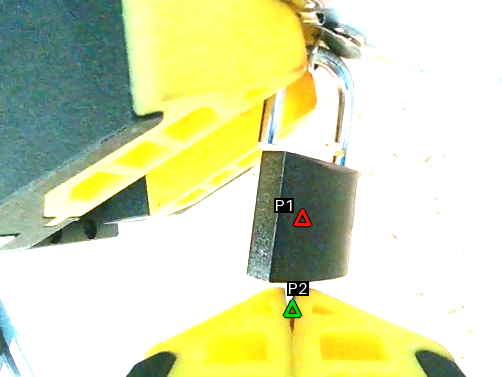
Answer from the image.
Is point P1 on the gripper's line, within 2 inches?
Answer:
yes
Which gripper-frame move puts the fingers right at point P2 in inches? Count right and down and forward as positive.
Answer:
0.0, -0.4, -0.3
